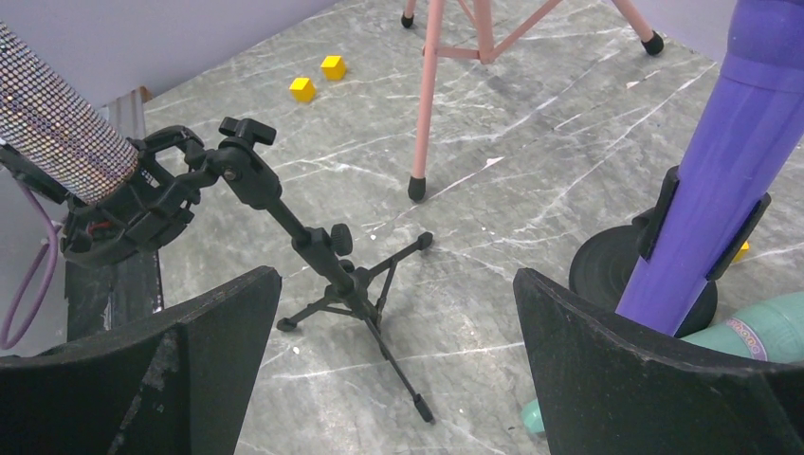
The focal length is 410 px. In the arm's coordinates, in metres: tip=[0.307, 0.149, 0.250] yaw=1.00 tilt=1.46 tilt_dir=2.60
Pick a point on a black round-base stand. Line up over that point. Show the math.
Black round-base stand: at (604, 261)
Where the gripper would land: (469, 403)
Offset right in the image ≈ 0.131 m
Offset up in the image ≈ 0.112 m
Image right, in the arm's axes = (cos(yaw), sin(yaw)) = (cos(1.00), sin(1.00)) = (0.540, 0.841)
Image up, in the arm's axes = (-sin(yaw), cos(yaw)) = (-0.841, 0.540)
Move = offset right × image right + offset up × image up = 0.131 × (0.540, 0.841) + 0.112 × (-0.841, 0.540) = (-0.023, 0.171) m
Target = tip + move = (0.307, 0.149) + (-0.023, 0.171) = (0.284, 0.320) m
Distance to move = √((-0.023)² + 0.171²) = 0.173 m
Lined up already (within 0.02 m)? 0.173 ≥ 0.02, so no
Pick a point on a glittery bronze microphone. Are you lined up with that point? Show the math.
Glittery bronze microphone: at (54, 128)
Where the gripper would land: (469, 403)
Offset right in the image ≈ -0.156 m
Offset up in the image ≈ 0.075 m
Image right, in the arm's axes = (cos(yaw), sin(yaw)) = (cos(1.00), sin(1.00)) = (0.540, 0.841)
Image up, in the arm's axes = (-sin(yaw), cos(yaw)) = (-0.841, 0.540)
Move = offset right × image right + offset up × image up = -0.156 × (0.540, 0.841) + 0.075 × (-0.841, 0.540) = (-0.147, -0.091) m
Target = tip + move = (0.307, 0.149) + (-0.147, -0.091) = (0.160, 0.058) m
Distance to move = √((-0.147)² + (-0.091)²) = 0.173 m
Lined up (within 0.02 m)? 0.173 ≥ 0.02, so no
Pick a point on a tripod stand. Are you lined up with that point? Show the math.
Tripod stand: at (232, 163)
Where the gripper would land: (469, 403)
Offset right in the image ≈ -0.084 m
Offset up in the image ≈ 0.070 m
Image right, in the arm's axes = (cos(yaw), sin(yaw)) = (cos(1.00), sin(1.00)) = (0.540, 0.841)
Image up, in the arm's axes = (-sin(yaw), cos(yaw)) = (-0.841, 0.540)
Move = offset right × image right + offset up × image up = -0.084 × (0.540, 0.841) + 0.070 × (-0.841, 0.540) = (-0.104, -0.033) m
Target = tip + move = (0.307, 0.149) + (-0.104, -0.033) = (0.203, 0.116) m
Distance to move = √((-0.104)² + (-0.033)²) = 0.109 m
Lined up (within 0.02 m)? 0.109 ≥ 0.02, so no
